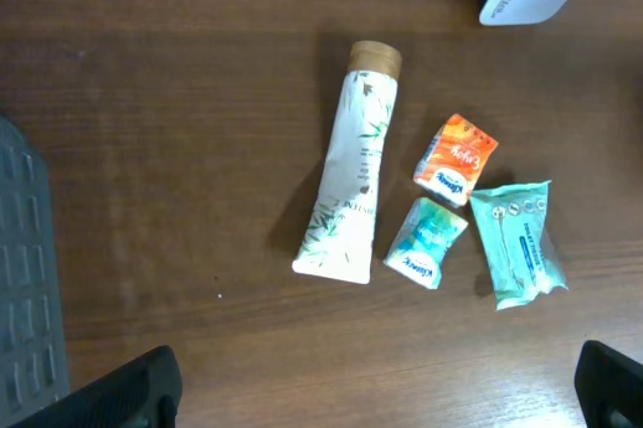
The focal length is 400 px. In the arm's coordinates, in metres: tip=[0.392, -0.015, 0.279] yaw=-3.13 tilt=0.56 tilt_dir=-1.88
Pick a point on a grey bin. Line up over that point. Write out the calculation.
Grey bin: pixel (25, 366)
Going straight down, the gripper lands at: (319, 282)
Offset right in the image ≈ -0.195 m
Offset up in the image ≈ -0.050 m
Image right, in the arm's axes = (cos(yaw), sin(yaw)) = (cos(-3.13), sin(-3.13)) = (-1.000, -0.012)
Image up, in the arm's axes = (-sin(yaw), cos(yaw)) = (0.012, -1.000)
Move = offset right × image right + offset up × image up = -0.195 × (-1.000, -0.012) + (-0.050) × (0.012, -1.000) = (0.194, 0.052) m
Goal = tip + move = (0.392, -0.015) + (0.194, 0.052) = (0.586, 0.037) m
Distance to move = √(0.194² + 0.052²) = 0.201 m
Lined up already (within 0.02 m)? 0.201 ≥ 0.02, so no
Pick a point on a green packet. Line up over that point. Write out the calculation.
Green packet: pixel (508, 206)
Going straight down, the gripper lands at: (319, 282)
Offset right in the image ≈ 0.176 m
Offset up in the image ≈ 0.074 m
Image right, in the arm's axes = (cos(yaw), sin(yaw)) = (cos(-3.13), sin(-3.13)) = (-1.000, -0.012)
Image up, in the arm's axes = (-sin(yaw), cos(yaw)) = (0.012, -1.000)
Move = offset right × image right + offset up × image up = 0.176 × (-1.000, -0.012) + 0.074 × (0.012, -1.000) = (-0.175, -0.076) m
Goal = tip + move = (0.392, -0.015) + (-0.175, -0.076) = (0.217, -0.091) m
Distance to move = √((-0.175)² + (-0.076)²) = 0.191 m
Lined up already (within 0.02 m)? 0.191 ≥ 0.02, so no
